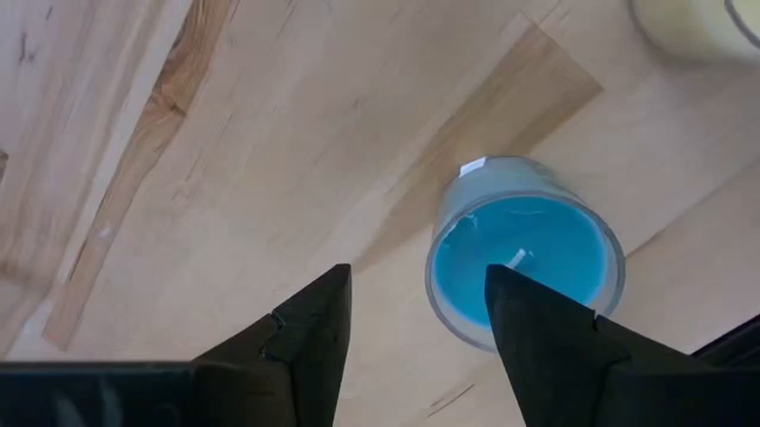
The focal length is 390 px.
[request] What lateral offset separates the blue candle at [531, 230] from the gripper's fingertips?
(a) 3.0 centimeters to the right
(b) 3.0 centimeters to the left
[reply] a
